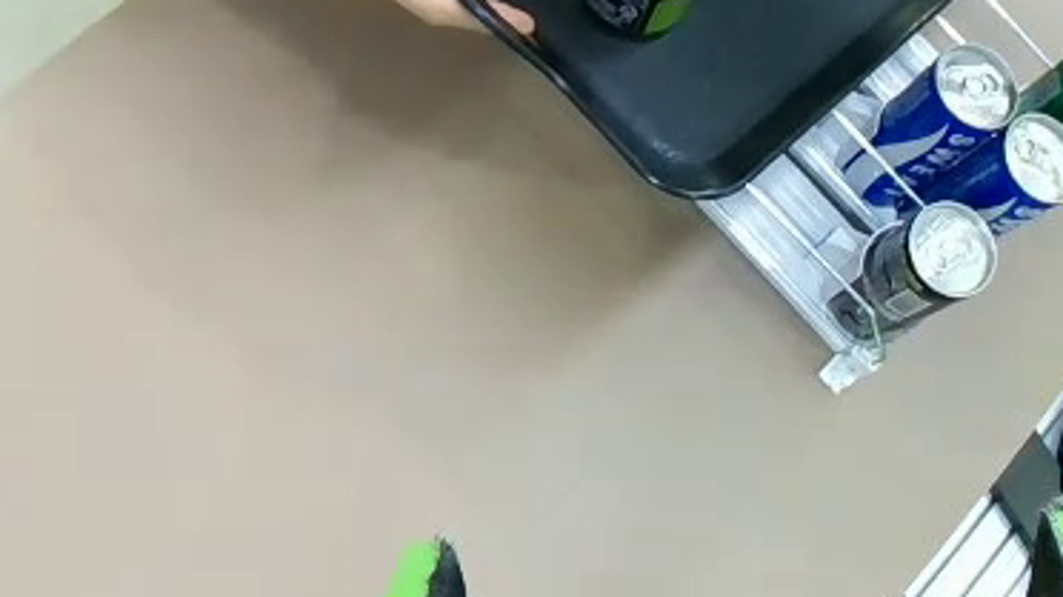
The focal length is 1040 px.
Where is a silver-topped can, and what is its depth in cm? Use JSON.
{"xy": [930, 258], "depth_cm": 52.2}
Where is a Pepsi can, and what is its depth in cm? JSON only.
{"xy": [1018, 178], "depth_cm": 52.9}
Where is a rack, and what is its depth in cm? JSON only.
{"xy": [795, 221], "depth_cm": 63.8}
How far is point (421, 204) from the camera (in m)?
0.590
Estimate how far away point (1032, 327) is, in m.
0.673
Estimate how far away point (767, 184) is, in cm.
64.2
